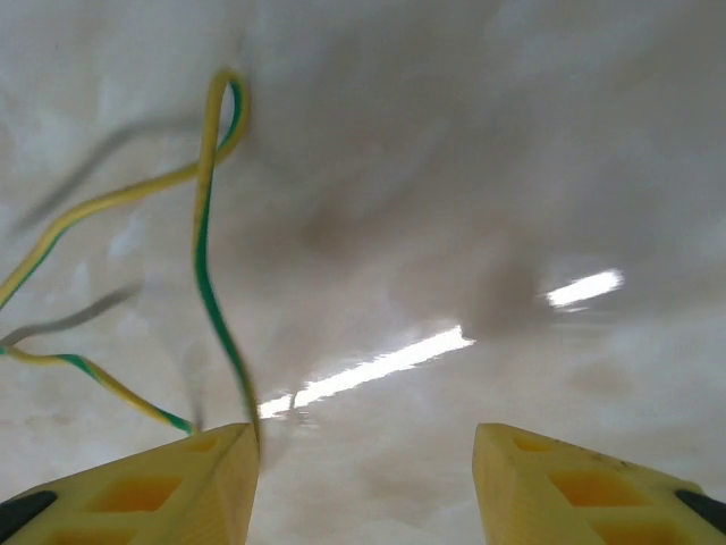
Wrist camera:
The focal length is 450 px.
pixel (55, 140) distance from viewpoint: 11.1 cm.
pixel (689, 32) distance from viewpoint: 8.4 cm.
pixel (518, 139) distance from viewpoint: 9.5 cm.
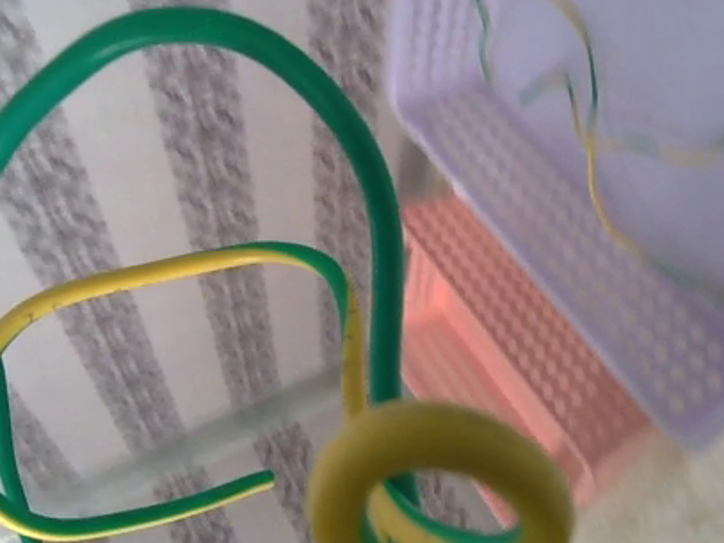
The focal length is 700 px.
pixel (486, 105) distance from viewpoint: 53.6 cm.
pixel (168, 380) distance from viewpoint: 82.0 cm.
pixel (31, 348) distance from viewpoint: 67.7 cm.
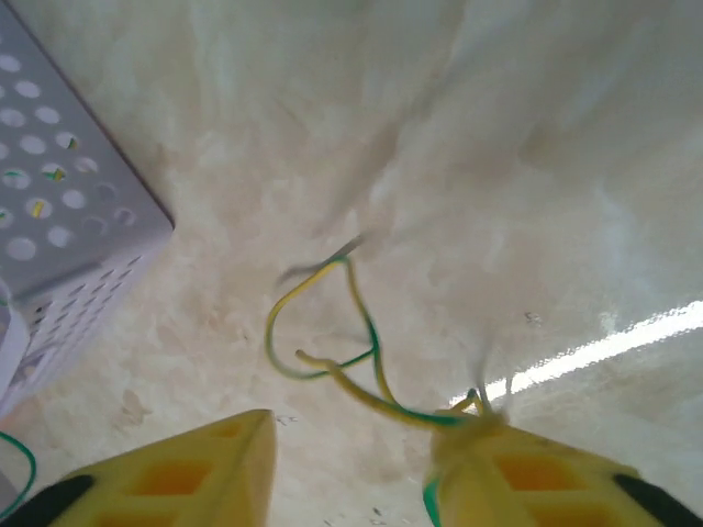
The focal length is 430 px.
pixel (437, 147) distance from viewpoint: 14.2 cm.
pixel (157, 366) distance from viewpoint: 28.8 cm.
pixel (347, 331) distance from viewpoint: 19.4 cm.
